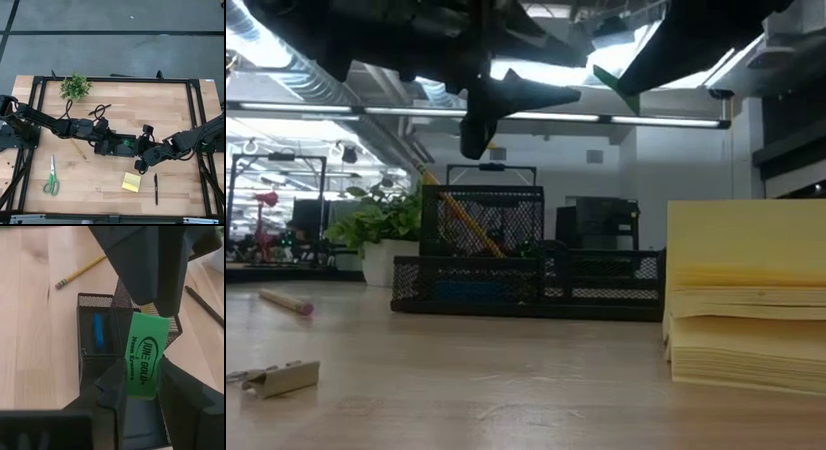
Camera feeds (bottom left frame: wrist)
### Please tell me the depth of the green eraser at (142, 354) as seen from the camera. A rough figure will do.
10 centimeters.

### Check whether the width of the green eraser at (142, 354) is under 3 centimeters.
Yes.

